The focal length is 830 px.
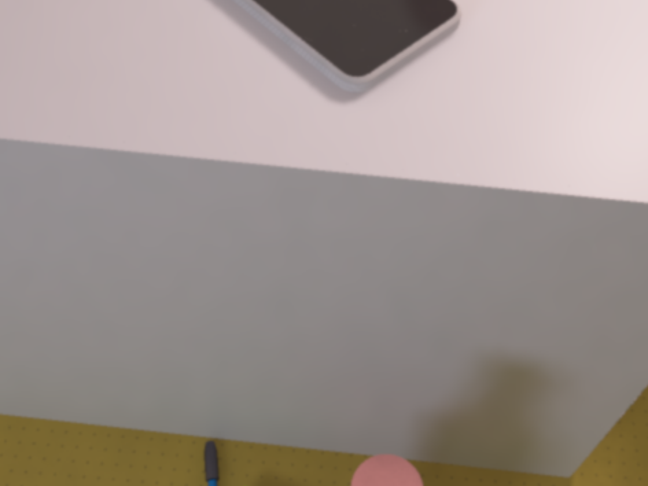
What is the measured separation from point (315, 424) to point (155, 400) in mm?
105

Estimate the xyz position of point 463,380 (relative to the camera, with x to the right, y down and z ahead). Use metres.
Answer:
(0.078, 0.077, 0.461)

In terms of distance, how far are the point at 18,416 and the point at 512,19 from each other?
0.445 meters

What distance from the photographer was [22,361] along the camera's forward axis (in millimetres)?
512

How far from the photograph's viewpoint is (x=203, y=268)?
38.9cm

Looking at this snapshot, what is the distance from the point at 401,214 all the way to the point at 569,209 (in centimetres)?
6.5

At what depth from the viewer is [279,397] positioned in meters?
0.513

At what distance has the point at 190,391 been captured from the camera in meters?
0.523

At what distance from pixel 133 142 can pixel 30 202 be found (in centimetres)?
6.7

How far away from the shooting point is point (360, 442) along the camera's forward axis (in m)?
0.565

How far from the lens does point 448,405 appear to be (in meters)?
0.493

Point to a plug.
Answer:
[212,479]

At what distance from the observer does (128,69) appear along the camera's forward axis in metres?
0.343

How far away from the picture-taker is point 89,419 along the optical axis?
588mm

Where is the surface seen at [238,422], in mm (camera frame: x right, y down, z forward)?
(-58, 121, 559)
